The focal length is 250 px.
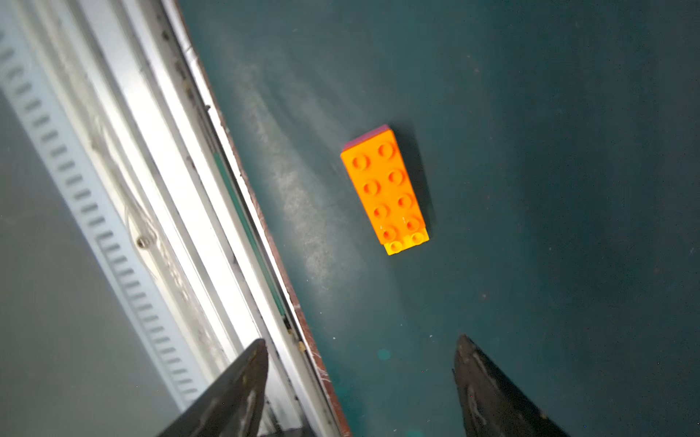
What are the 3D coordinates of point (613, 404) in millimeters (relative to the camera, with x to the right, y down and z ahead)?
(222, 147, 206)

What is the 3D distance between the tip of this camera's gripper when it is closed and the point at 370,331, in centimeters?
12.1

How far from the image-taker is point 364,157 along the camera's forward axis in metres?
0.146

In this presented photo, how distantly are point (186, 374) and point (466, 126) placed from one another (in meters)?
0.313

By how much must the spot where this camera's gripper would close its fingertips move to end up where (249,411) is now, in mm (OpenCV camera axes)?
(-36, 4, -20)

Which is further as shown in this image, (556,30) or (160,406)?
(160,406)

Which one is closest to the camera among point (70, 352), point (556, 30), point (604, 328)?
point (556, 30)

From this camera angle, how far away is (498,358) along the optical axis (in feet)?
0.668

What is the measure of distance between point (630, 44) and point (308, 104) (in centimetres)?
20.7

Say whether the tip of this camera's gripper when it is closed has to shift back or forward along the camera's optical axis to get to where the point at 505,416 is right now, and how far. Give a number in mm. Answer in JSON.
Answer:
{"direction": "back", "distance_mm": 31}

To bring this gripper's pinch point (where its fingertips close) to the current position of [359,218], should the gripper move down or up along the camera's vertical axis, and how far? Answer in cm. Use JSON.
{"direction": "up", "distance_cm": 5.0}

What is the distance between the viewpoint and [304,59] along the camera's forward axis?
16.8 centimetres

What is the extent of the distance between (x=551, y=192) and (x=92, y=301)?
1.275 feet

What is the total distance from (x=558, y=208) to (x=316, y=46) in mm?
198

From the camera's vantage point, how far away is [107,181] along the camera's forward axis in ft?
0.639

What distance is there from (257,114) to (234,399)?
0.538ft

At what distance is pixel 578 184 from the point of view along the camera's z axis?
0.556ft

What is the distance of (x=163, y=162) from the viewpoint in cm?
18.9

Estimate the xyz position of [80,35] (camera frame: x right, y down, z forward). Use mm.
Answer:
(-193, -121, 175)

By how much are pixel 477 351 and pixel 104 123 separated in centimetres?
27.4

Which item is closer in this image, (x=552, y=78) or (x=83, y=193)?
(x=552, y=78)

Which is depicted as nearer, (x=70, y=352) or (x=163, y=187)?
(x=163, y=187)

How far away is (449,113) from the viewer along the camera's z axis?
0.544 feet

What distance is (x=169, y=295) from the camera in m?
0.214

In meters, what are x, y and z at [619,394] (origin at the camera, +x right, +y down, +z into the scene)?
(0.224, 0.138, 0.204)

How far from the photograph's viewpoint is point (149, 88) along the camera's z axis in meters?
0.178

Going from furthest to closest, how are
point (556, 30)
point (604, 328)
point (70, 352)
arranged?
point (70, 352) > point (604, 328) > point (556, 30)
